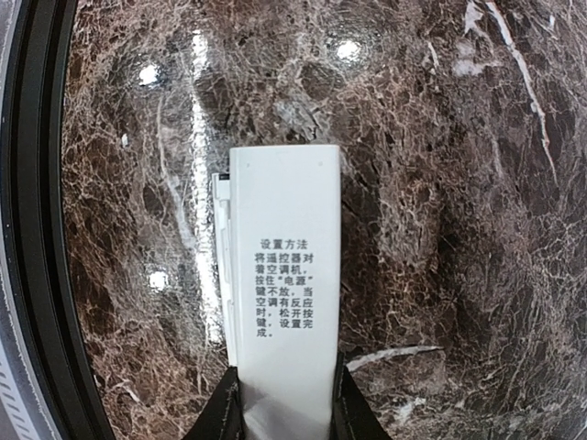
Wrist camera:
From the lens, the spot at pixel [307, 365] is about 82 millimetres away.
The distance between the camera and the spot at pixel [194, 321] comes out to 131 millimetres.
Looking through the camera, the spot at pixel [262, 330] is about 82 millimetres away.
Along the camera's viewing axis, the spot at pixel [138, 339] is 135 millimetres out.
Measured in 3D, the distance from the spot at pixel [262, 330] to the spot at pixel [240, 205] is 34 millimetres.
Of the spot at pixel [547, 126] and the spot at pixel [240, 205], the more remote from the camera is the spot at pixel [547, 126].
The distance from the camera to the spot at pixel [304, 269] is 80 millimetres.
